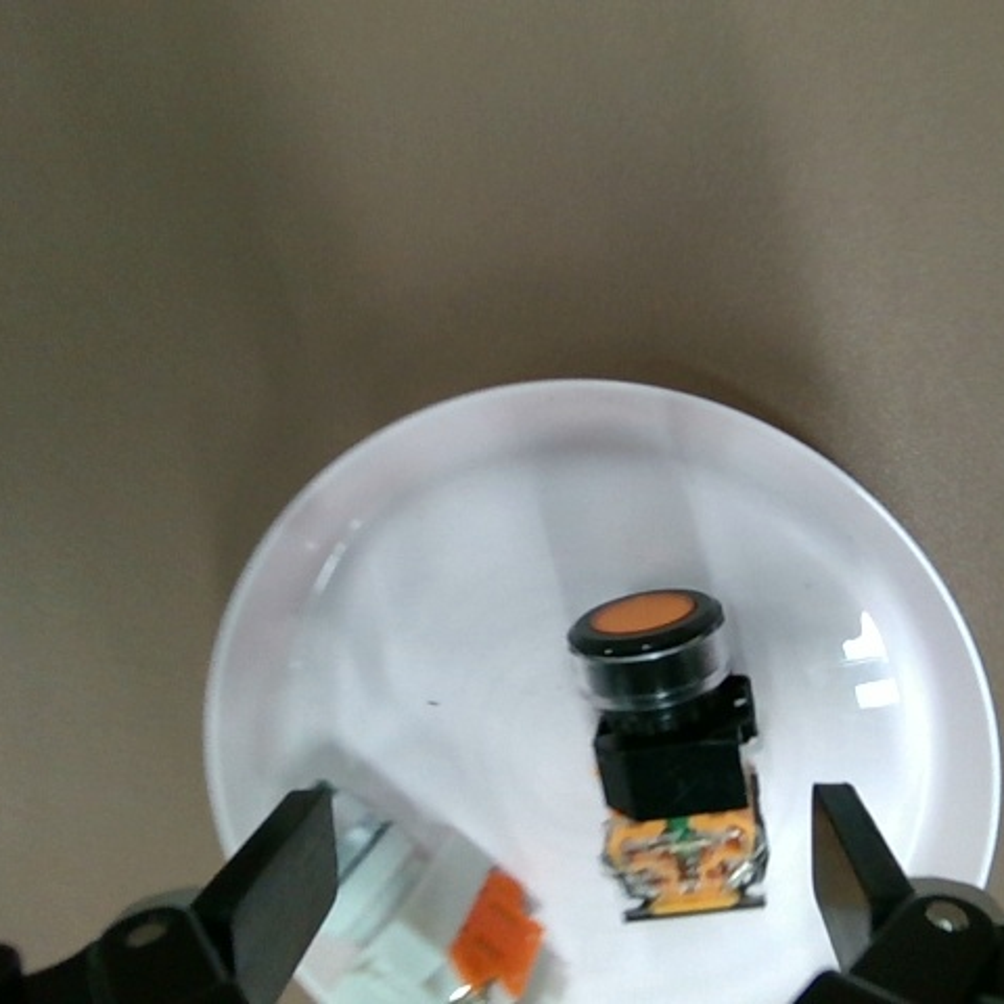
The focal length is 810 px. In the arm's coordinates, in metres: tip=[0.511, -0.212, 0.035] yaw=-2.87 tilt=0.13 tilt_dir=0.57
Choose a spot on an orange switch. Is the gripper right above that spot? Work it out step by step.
Orange switch: at (664, 743)
Going straight down, the gripper lands at: (585, 765)
Error right in the picture ≈ 0.018 m
Error up in the picture ≈ 0.008 m
Picture right, in the arm's axes = (cos(yaw), sin(yaw)) = (cos(-2.87), sin(-2.87)) = (-0.963, -0.268)
Picture up, in the arm's axes = (-sin(yaw), cos(yaw)) = (0.268, -0.963)
Move = error right × picture right + error up × picture up = 0.018 × (-0.963, -0.268) + 0.008 × (0.268, -0.963) = (-0.015, -0.013) m
Goal = tip + move = (0.511, -0.212) + (-0.015, -0.013) = (0.496, -0.225) m
Distance to move = √((-0.015)² + (-0.013)²) = 0.01985 m
Lined up (within 0.02 m)? 0.01985 < 0.02, so yes
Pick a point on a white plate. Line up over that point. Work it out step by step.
White plate: at (475, 544)
Going straight down, the gripper lands at: (585, 765)
Error right in the picture ≈ -0.029 m
Error up in the picture ≈ 0.044 m
Picture right, in the arm's axes = (cos(yaw), sin(yaw)) = (cos(-2.87), sin(-2.87)) = (-0.963, -0.268)
Picture up, in the arm's axes = (-sin(yaw), cos(yaw)) = (0.268, -0.963)
Move = error right × picture right + error up × picture up = -0.029 × (-0.963, -0.268) + 0.044 × (0.268, -0.963) = (0.040, -0.035) m
Goal = tip + move = (0.511, -0.212) + (0.040, -0.035) = (0.551, -0.247) m
Distance to move = √(0.040² + (-0.035)²) = 0.053 m
Lined up before the move (within 0.02 m)? 0.053 ≥ 0.02, so no
